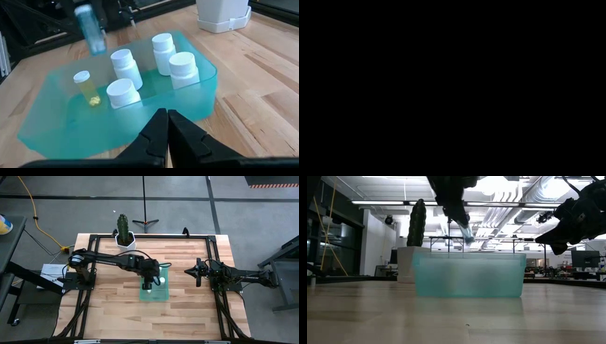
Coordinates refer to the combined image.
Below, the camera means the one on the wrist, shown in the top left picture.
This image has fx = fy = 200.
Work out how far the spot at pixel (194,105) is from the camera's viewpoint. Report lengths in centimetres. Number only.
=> 27.0
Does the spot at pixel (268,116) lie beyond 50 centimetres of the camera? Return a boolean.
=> False
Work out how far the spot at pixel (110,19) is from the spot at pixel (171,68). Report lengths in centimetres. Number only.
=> 48.2
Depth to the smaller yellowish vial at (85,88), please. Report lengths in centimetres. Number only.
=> 34.3
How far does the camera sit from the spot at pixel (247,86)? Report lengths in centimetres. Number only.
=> 30.7
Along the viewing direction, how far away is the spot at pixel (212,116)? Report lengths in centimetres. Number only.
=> 27.7
